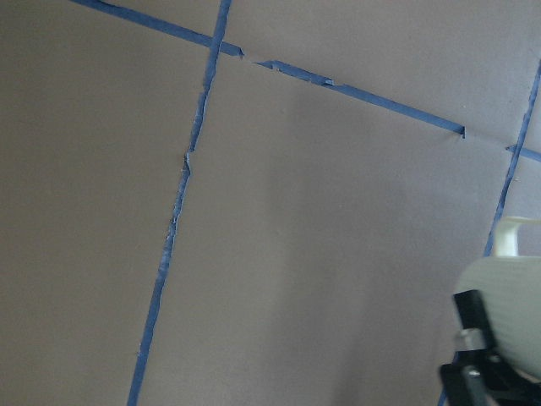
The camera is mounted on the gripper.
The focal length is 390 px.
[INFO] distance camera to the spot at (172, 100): 36.7 cm
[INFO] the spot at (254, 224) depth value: 41.0 cm
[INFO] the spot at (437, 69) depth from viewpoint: 44.4 cm
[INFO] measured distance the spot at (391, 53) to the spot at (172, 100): 23.9 cm
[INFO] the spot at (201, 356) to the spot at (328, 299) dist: 15.2 cm
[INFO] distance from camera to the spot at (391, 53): 42.5 cm
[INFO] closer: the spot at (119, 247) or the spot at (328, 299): the spot at (119, 247)
